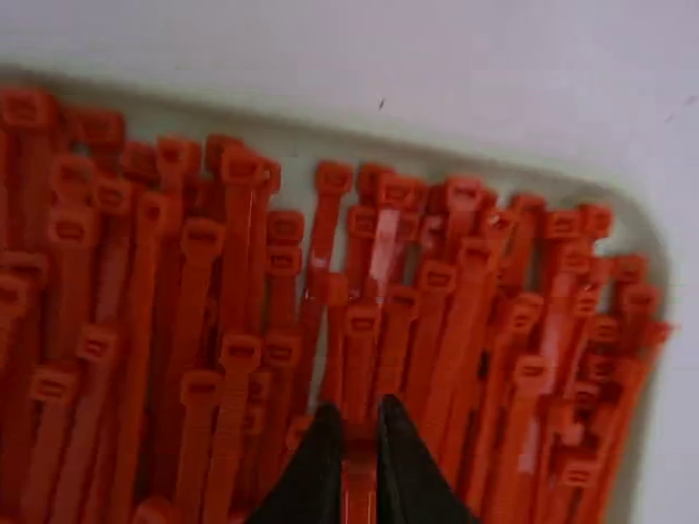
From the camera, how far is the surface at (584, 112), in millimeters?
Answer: Roughly 135 millimeters from the viewpoint.
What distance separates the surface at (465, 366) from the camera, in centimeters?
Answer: It's 12 centimeters away.
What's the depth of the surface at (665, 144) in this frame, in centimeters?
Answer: Roughly 14 centimeters from the viewpoint.
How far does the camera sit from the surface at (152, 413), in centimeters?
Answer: It's roughly 10 centimeters from the lens.
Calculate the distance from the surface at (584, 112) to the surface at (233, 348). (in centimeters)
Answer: Around 13 centimeters.
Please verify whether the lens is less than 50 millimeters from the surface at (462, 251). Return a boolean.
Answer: False
